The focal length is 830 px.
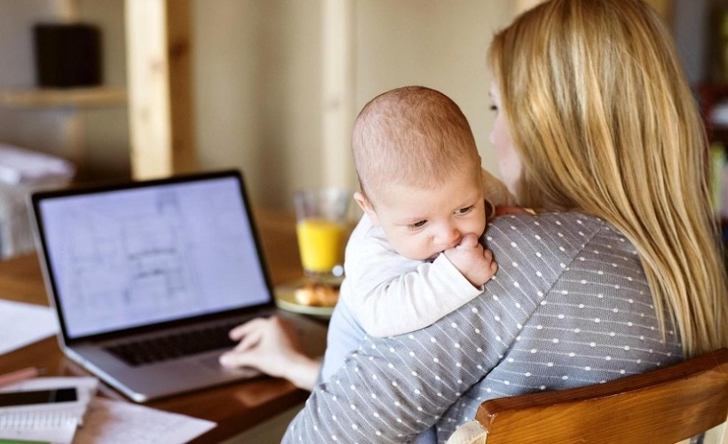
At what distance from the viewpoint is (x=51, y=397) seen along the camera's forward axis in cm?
112

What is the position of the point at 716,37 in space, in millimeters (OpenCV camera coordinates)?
(1871, -979, 4434)

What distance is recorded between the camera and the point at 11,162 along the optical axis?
3.55 metres

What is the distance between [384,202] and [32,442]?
0.52 meters

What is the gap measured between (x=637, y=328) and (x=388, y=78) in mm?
3024

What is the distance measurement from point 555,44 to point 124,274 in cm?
82

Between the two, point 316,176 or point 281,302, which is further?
point 316,176

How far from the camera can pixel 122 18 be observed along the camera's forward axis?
4445mm

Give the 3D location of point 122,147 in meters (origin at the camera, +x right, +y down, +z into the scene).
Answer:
(-1.35, -0.41, 4.64)

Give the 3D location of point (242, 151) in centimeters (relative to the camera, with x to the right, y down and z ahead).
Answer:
(-63, -37, 433)

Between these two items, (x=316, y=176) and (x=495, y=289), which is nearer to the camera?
(x=495, y=289)

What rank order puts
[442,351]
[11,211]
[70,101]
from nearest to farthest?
[442,351]
[11,211]
[70,101]

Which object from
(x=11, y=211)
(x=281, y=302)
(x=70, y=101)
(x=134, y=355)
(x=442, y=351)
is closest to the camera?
(x=442, y=351)

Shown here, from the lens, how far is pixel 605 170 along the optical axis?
3.23 feet

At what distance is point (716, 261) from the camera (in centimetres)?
103

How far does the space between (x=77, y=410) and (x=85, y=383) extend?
0.12m

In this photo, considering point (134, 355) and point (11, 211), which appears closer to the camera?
point (134, 355)

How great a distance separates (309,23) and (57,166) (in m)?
1.34

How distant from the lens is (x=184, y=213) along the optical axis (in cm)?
150

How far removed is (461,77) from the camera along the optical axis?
3.57m

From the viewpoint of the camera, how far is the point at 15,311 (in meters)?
1.51

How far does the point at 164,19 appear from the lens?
2574 mm

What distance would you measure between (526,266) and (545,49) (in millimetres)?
296
